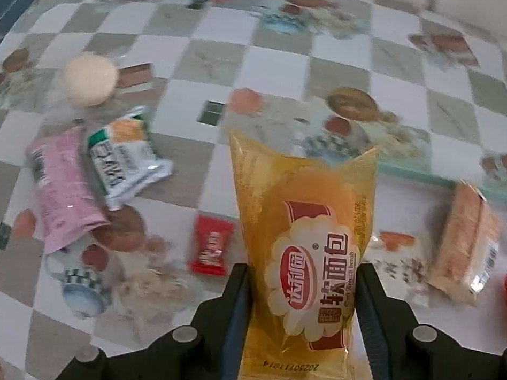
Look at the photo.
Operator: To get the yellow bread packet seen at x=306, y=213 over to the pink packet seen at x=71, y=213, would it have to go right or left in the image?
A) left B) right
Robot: A)
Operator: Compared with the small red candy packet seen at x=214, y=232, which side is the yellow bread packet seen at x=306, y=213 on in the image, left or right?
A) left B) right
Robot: B)
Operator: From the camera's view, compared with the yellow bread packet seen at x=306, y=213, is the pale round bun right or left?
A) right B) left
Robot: B)
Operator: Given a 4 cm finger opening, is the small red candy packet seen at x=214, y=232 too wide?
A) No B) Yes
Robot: A)
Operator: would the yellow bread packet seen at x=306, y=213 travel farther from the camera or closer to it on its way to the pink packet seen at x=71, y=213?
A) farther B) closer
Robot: A)
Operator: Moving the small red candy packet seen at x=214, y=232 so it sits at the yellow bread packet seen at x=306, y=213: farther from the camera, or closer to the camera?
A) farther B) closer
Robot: B)
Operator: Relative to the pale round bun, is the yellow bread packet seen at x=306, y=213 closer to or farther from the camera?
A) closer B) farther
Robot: A)
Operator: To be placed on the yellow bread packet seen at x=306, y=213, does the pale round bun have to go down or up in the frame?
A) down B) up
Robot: A)
